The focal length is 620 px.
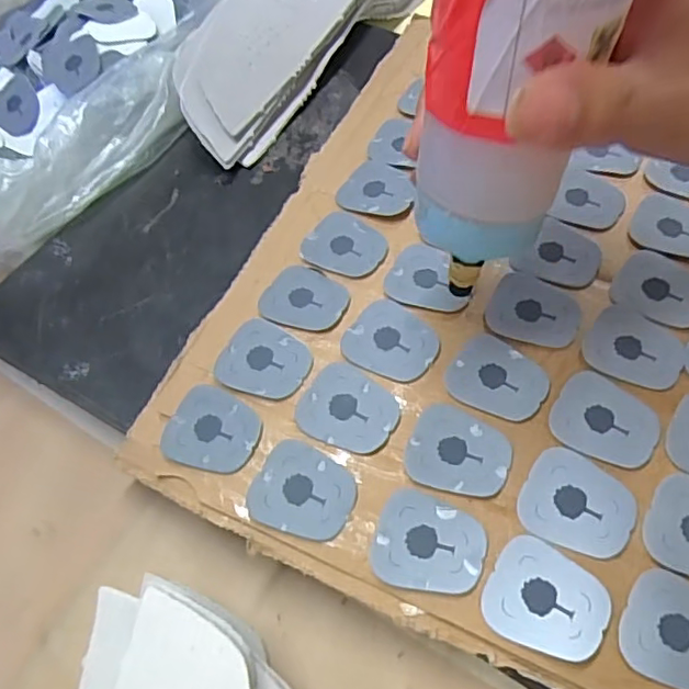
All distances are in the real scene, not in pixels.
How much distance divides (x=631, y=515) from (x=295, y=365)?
0.141 meters

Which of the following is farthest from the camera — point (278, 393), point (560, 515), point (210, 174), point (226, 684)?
point (210, 174)

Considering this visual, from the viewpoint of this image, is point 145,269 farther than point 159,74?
No

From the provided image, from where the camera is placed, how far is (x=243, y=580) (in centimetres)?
25.0

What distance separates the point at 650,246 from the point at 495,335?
9.0cm

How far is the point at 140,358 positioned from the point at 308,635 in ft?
0.455

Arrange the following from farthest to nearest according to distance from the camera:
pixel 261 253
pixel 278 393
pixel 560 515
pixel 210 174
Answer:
pixel 210 174 > pixel 261 253 > pixel 278 393 > pixel 560 515

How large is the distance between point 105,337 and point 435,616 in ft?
0.615

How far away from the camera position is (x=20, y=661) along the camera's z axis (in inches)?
9.26

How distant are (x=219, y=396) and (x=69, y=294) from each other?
0.336ft

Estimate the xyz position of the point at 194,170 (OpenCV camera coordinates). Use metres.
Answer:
(-0.082, -0.096, 0.338)

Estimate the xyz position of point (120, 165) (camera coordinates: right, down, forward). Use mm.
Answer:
(-120, -96, 328)

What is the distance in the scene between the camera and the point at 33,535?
0.862ft

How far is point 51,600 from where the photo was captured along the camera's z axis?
246mm

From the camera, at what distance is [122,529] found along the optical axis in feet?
0.855

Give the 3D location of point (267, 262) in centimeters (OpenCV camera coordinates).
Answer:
(-3.7, -4.0, 29.8)

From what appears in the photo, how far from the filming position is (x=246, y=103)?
337 mm

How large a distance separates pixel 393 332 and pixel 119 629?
0.501ft

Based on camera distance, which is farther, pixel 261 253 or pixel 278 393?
pixel 261 253

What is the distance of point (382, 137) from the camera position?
330 millimetres

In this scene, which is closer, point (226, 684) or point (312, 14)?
point (226, 684)

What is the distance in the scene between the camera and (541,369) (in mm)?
255

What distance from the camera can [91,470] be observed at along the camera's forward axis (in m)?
0.276
